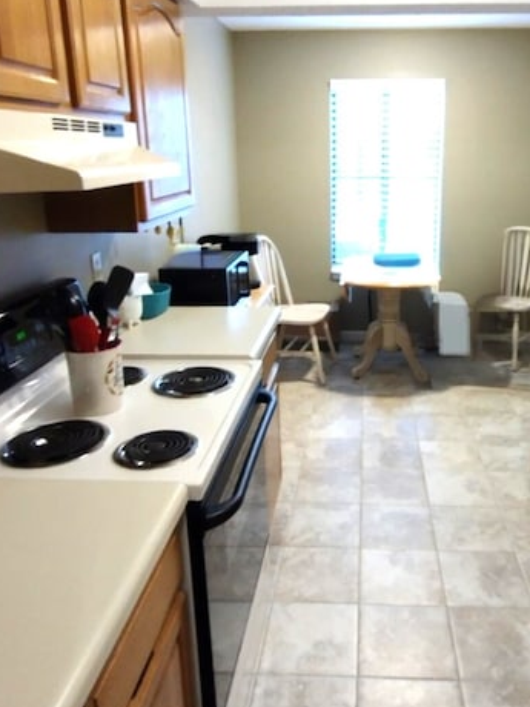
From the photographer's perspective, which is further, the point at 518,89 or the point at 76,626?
the point at 518,89

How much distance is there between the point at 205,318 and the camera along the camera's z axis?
7.63 ft

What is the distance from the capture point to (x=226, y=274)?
2.46m

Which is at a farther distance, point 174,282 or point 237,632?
point 174,282

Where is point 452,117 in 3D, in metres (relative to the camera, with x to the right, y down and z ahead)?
(1.39, -1.76, 4.02)

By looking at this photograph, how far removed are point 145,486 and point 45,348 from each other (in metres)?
0.65

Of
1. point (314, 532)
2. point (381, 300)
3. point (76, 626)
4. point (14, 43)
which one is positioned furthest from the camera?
point (381, 300)

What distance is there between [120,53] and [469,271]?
11.2ft

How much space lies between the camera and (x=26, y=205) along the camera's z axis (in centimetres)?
172

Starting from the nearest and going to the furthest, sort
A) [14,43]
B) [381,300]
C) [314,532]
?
[14,43] < [314,532] < [381,300]

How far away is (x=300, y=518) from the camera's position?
255 cm

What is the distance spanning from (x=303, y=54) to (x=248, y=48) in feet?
1.36

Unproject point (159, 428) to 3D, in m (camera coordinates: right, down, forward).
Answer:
(-0.24, 0.17, 1.47)

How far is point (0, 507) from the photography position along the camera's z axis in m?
1.18

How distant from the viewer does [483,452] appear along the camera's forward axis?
2.93 metres

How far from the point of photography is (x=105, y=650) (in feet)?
2.88

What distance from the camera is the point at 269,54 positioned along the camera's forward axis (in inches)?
162

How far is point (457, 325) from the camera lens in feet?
13.0

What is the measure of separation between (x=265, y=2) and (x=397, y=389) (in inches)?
96.8

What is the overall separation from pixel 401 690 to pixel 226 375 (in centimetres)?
104

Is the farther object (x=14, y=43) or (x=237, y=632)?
(x=237, y=632)

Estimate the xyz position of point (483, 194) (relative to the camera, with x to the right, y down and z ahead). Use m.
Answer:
(1.67, -1.22, 4.17)

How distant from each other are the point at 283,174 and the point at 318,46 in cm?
96
